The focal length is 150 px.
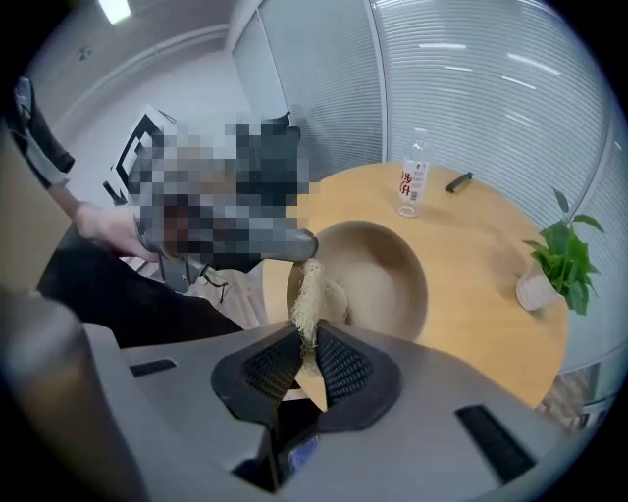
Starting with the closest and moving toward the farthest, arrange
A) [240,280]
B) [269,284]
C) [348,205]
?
[269,284] → [348,205] → [240,280]

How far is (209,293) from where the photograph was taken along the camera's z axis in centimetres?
127.3

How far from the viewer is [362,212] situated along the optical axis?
425 millimetres

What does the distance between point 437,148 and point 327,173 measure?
108.4 centimetres

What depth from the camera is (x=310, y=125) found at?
3.947 feet

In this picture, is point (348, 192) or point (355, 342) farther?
point (348, 192)

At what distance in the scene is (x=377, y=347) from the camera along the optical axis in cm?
6.1

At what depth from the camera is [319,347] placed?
96mm

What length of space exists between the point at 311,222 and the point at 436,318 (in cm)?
38.4

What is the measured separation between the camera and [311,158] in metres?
1.513

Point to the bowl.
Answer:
(388, 279)

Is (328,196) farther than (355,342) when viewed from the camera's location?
Yes

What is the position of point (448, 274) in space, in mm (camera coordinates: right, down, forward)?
(277, 55, 241)

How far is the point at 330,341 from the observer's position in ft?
0.278

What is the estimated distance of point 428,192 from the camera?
1.411 feet

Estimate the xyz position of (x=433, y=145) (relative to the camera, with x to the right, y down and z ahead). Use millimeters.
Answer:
(605, -521, 543)

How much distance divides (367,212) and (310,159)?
1.450 meters

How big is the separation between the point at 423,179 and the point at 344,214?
0.756ft
